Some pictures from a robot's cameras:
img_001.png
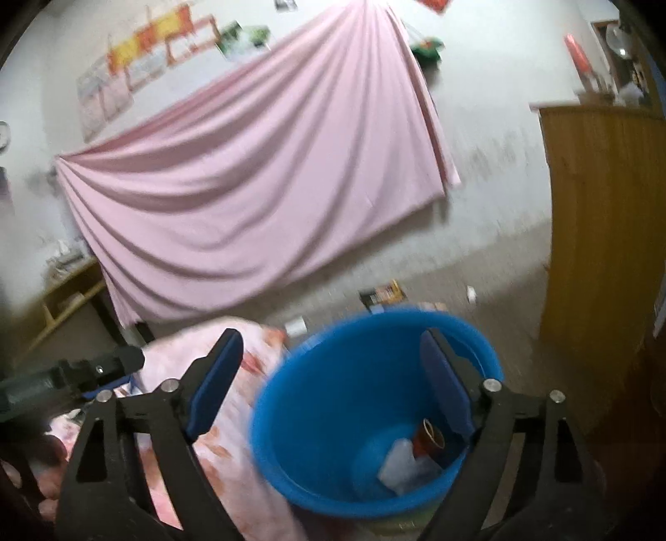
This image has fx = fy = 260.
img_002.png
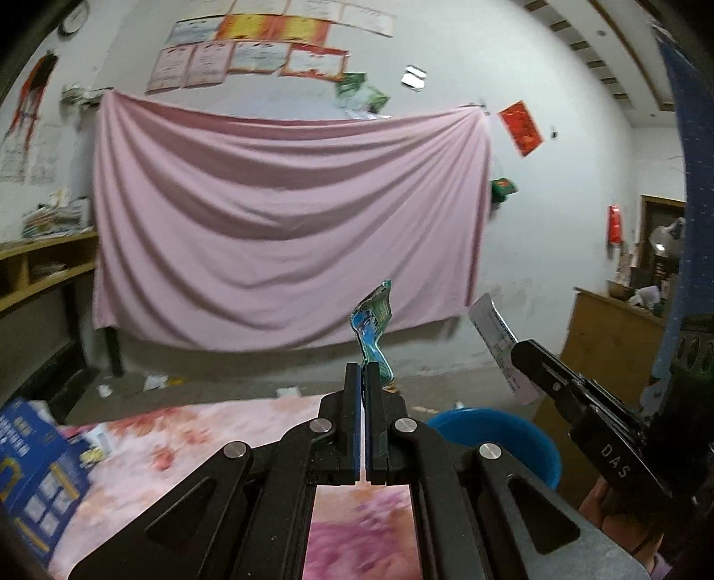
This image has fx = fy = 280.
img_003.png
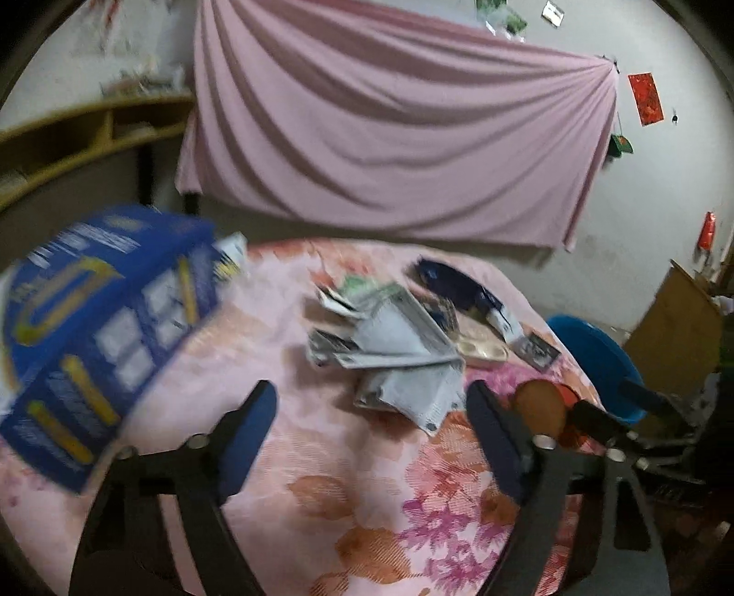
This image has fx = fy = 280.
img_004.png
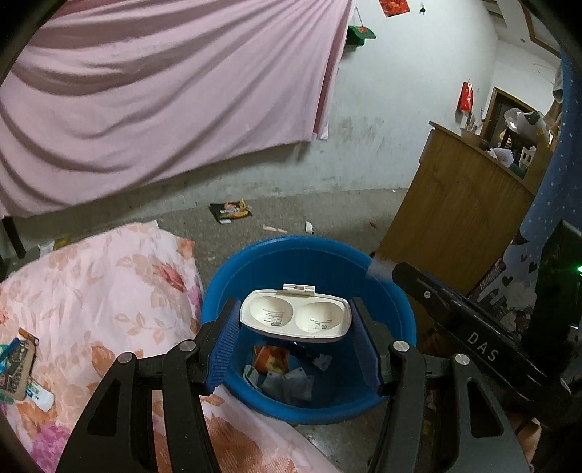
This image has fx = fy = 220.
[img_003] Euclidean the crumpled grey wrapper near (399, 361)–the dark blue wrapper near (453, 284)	19.2 cm
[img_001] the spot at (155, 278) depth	100.6 cm
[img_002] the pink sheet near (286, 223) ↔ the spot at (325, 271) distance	25.0 cm
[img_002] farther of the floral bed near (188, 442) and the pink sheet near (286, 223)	the pink sheet
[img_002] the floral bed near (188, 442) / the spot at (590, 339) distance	102.9 cm
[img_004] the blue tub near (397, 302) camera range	28.1 cm
